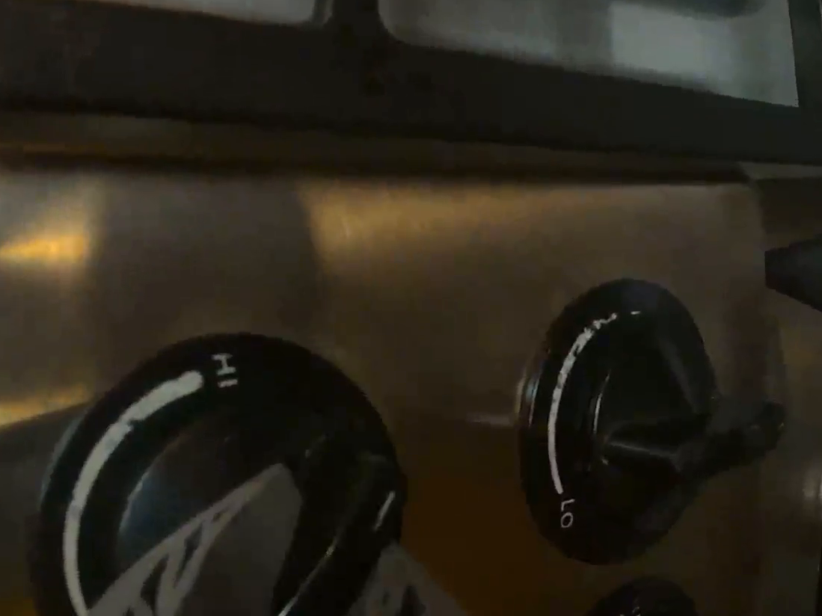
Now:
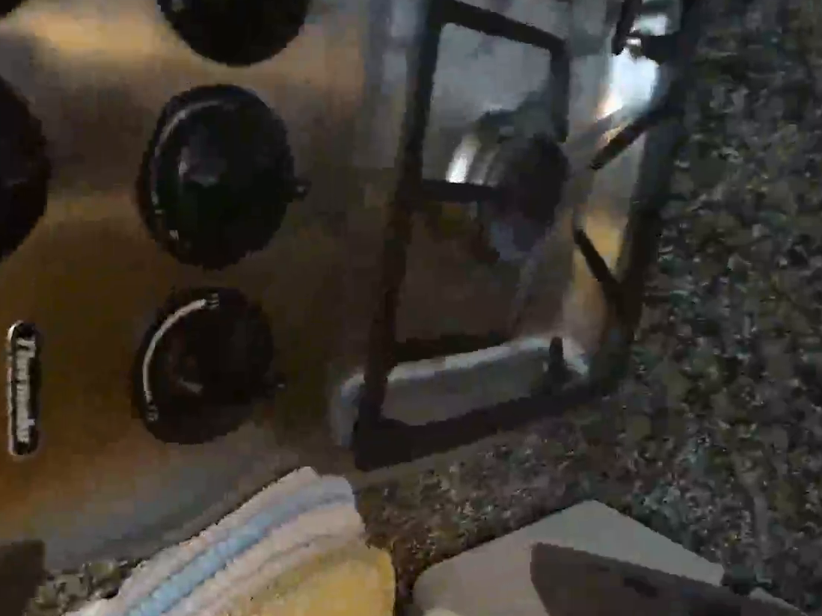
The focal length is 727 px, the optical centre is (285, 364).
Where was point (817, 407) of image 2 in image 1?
out of view
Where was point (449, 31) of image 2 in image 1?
out of view
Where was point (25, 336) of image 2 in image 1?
out of view
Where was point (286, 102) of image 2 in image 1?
[689, 562]
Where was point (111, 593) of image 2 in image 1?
out of view
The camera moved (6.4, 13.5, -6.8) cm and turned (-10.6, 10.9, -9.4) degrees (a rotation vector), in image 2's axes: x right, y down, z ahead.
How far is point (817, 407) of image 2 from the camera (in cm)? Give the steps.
Match in image 1: out of view, so can't triangulate
Estimated depth: about 43.4 cm
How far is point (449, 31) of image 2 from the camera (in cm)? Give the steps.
Match in image 1: out of view, so can't triangulate
Estimated depth: about 30.1 cm
